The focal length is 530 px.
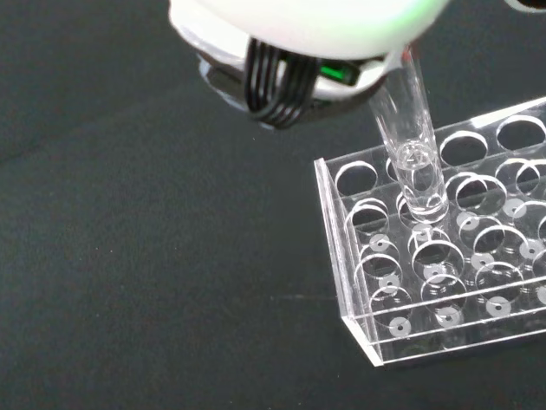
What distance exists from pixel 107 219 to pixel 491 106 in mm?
265

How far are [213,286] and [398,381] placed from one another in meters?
0.12

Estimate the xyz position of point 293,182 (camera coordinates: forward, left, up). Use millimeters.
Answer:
(340, -13, 15)

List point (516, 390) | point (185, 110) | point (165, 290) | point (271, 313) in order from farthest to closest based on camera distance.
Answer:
1. point (185, 110)
2. point (165, 290)
3. point (271, 313)
4. point (516, 390)

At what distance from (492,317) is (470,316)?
10mm

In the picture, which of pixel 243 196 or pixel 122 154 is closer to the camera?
pixel 243 196

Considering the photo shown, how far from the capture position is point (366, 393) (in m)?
0.26

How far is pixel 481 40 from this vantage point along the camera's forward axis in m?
0.34

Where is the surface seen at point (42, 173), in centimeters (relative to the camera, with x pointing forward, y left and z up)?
(42.8, 18.4, 2.5)

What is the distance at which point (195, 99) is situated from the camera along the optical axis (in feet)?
1.34

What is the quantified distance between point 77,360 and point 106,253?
72mm

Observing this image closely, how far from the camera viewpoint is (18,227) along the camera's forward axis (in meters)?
0.41

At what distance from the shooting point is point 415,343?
10.44 inches

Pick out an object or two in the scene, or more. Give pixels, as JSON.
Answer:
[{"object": "clear test tube", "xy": [412, 153]}]

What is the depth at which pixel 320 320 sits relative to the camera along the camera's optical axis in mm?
289

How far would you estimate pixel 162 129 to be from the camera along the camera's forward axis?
0.41 meters

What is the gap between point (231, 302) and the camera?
0.31 metres

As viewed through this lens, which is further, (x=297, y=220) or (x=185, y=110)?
(x=185, y=110)
